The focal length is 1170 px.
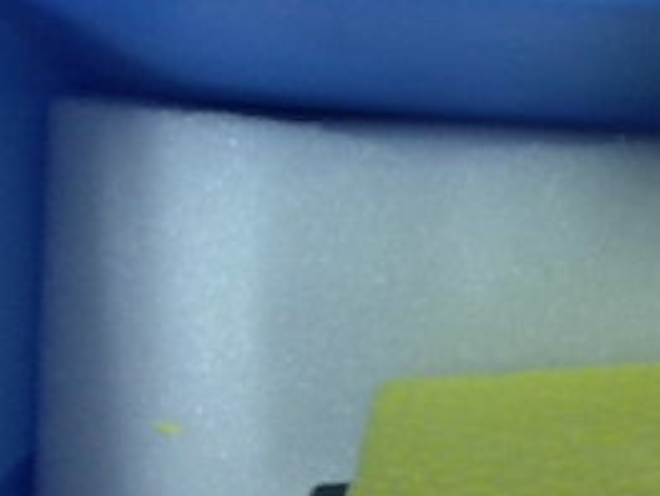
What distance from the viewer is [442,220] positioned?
0.193 meters

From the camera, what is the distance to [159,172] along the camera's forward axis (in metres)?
0.198

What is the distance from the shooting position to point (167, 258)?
0.202 m

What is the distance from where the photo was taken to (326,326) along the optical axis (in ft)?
0.653

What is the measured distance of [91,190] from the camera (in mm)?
201

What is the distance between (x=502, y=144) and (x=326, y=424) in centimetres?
5.5

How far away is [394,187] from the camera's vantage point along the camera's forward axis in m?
0.192

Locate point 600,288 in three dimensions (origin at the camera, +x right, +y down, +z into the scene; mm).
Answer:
(45, 7, 192)

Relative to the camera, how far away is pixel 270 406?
20.2 cm

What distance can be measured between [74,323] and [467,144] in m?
0.073

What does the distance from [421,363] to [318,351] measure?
0.017 metres

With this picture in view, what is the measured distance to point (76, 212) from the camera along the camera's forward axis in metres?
0.203

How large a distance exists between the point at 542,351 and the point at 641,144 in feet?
0.126

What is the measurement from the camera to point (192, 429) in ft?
0.675

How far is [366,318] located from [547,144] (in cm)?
4.2

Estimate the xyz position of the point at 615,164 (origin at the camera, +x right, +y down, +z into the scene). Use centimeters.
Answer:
(4.7, -1.3, 18.7)

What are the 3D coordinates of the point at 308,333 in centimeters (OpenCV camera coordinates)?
(-0.3, 1.4, 20.0)
